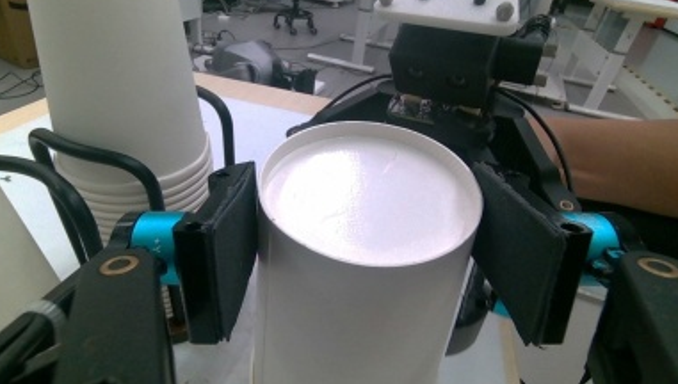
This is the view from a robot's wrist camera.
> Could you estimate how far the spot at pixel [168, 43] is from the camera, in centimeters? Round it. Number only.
16
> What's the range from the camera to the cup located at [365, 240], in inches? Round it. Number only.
3
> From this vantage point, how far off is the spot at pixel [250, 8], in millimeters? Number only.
3564
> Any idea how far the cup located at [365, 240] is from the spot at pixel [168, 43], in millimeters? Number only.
135
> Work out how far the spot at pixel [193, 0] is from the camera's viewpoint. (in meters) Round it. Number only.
2.40
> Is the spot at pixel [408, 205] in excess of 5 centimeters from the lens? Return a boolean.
True
